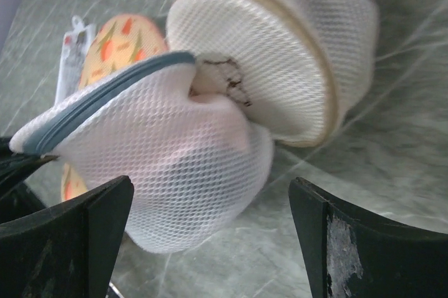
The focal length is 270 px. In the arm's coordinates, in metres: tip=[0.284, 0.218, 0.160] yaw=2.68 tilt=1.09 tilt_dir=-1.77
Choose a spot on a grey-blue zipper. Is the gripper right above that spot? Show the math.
Grey-blue zipper: pixel (51, 133)
Going straight down, the gripper lands at: (240, 183)
Error right in the image: about -0.087 m
Error up in the image: about 0.028 m
Image right, in the arm's axes = (cos(yaw), sin(yaw)) = (cos(2.68), sin(2.68)) = (-0.895, 0.445)
Image up, in the arm's axes = (-sin(yaw), cos(yaw)) = (-0.445, -0.895)
Move = error right * image right + error up * image up = -0.087 * (-0.895, 0.445) + 0.028 * (-0.445, -0.895) = (0.065, -0.064) m
Goal = tip + move = (0.284, 0.218) + (0.065, -0.064) = (0.349, 0.154) m
Distance to move = sqrt(0.065^2 + (-0.064)^2) = 0.091 m
Lined up (within 0.02 m)? 0.091 >= 0.02, so no
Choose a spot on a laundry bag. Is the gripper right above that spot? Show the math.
Laundry bag: pixel (152, 134)
Going straight down, the gripper lands at: (240, 183)
Error right in the image: about -0.039 m
Error up in the image: about 0.030 m
Image right, in the arm's axes = (cos(yaw), sin(yaw)) = (cos(2.68), sin(2.68)) = (-0.895, 0.445)
Image up, in the arm's axes = (-sin(yaw), cos(yaw)) = (-0.445, -0.895)
Move = error right * image right + error up * image up = -0.039 * (-0.895, 0.445) + 0.030 * (-0.445, -0.895) = (0.022, -0.044) m
Goal = tip + move = (0.284, 0.218) + (0.022, -0.044) = (0.306, 0.174) m
Distance to move = sqrt(0.022^2 + (-0.044)^2) = 0.049 m
Lined up (within 0.02 m)? 0.049 >= 0.02, so no
